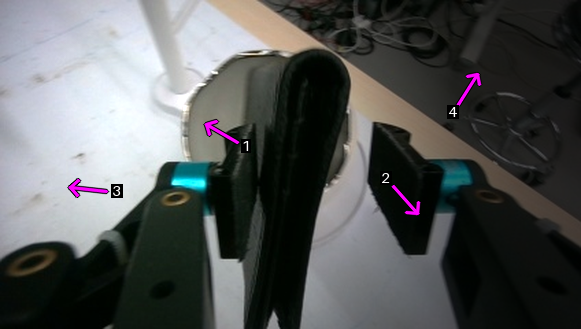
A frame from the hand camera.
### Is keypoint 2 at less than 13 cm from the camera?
Yep

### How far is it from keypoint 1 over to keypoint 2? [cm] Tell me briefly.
Keypoint 2 lies at a distance from keypoint 1 of about 19.1 cm.

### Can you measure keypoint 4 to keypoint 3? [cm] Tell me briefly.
Measured point to point, keypoint 4 and keypoint 3 are 153.6 cm apart.

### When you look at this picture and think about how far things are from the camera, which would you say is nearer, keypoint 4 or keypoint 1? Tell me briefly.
Of keypoint 4 and keypoint 1, the camera is closer to keypoint 1.

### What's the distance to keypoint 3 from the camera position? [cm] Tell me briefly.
Keypoint 3 appears at a camera distance of 27.6 cm.

